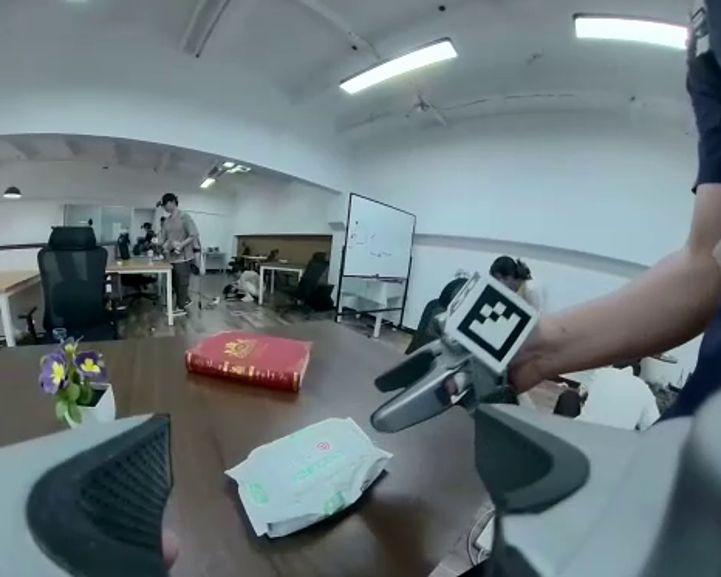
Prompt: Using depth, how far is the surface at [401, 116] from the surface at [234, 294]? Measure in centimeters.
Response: 427

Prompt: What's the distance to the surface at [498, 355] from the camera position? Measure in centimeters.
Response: 19

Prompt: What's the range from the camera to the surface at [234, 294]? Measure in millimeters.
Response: 4252

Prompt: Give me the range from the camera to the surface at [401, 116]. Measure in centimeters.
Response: 300

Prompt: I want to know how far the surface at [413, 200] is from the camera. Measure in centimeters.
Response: 336

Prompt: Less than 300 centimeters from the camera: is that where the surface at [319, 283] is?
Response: No.

